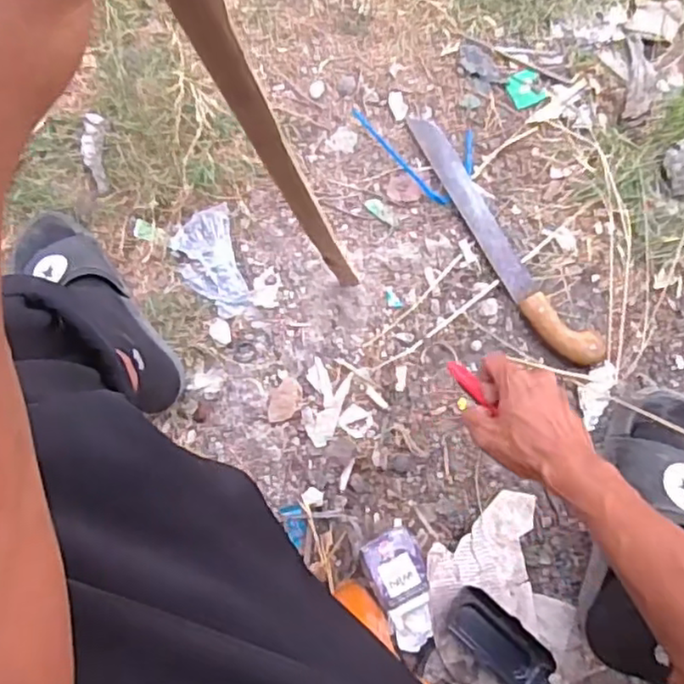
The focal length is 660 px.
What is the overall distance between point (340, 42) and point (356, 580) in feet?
1.950

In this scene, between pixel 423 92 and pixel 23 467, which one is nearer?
pixel 23 467

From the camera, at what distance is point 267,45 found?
74.9cm

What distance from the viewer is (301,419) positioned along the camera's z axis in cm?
69.8

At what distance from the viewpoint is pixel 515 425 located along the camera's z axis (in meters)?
0.511

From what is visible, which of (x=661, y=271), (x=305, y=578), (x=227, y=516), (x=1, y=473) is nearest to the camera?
(x=1, y=473)

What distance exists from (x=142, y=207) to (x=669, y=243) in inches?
22.10

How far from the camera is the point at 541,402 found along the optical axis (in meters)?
0.512

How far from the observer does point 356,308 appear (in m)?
0.703

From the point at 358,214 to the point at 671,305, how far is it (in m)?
0.342

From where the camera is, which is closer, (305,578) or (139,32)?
(305,578)

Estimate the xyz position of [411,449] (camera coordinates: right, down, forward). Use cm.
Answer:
(7.3, 11.3, 69.5)

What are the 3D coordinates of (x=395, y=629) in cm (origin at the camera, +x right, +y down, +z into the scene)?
(5.4, 28.6, 65.9)

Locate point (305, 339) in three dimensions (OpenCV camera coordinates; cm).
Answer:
(-3.9, -0.3, 70.6)

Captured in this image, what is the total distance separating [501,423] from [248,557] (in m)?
0.269

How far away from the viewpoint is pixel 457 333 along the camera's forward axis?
709mm

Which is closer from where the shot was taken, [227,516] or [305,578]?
[227,516]

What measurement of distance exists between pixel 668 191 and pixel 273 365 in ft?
1.518

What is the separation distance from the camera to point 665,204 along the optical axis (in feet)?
2.323

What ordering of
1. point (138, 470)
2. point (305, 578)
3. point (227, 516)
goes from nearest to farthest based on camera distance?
point (138, 470) → point (227, 516) → point (305, 578)

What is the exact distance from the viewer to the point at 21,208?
730mm

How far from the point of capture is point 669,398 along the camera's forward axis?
0.625m

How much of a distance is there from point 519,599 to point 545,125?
0.506 meters
